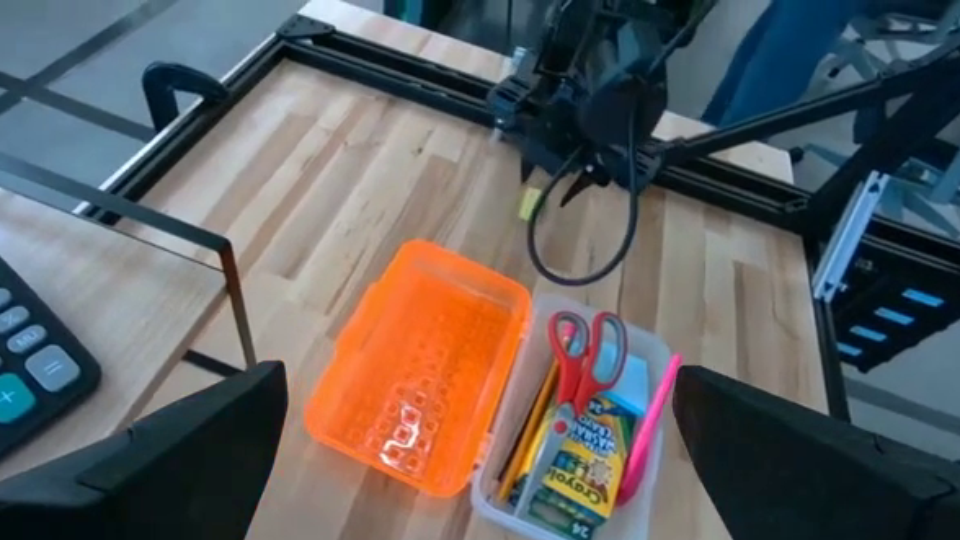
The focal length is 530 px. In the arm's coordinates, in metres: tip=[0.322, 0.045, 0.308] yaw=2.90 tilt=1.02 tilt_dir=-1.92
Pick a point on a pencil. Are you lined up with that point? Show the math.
Pencil: at (547, 389)
Spot straight below the gripper: below the picture
Gap right in the picture ≈ 0.129 m
Gap up in the picture ≈ 0.169 m
Picture right, in the arm's axes = (cos(yaw), sin(yaw)) = (cos(2.90), sin(2.90)) = (-0.971, 0.239)
Picture up, in the arm's axes = (-sin(yaw), cos(yaw)) = (-0.239, -0.971)
Move = gap right × picture right + gap up × picture up = 0.129 × (-0.971, 0.239) + 0.169 × (-0.239, -0.971) = (-0.166, -0.133) m
Target = tip + move = (0.322, 0.045) + (-0.166, -0.133) = (0.156, -0.088) m
Distance to move = √((-0.166)² + (-0.133)²) = 0.213 m
Lined up (within 0.02 m)? 0.213 ≥ 0.02, so no
